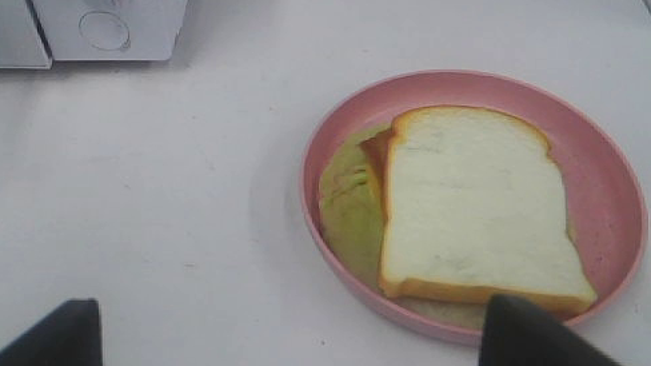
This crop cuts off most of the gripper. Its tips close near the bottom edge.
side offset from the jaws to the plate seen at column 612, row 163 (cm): right by 21.4
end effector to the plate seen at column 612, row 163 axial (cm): 30.0
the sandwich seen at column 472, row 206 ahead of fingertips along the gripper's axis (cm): 24.3
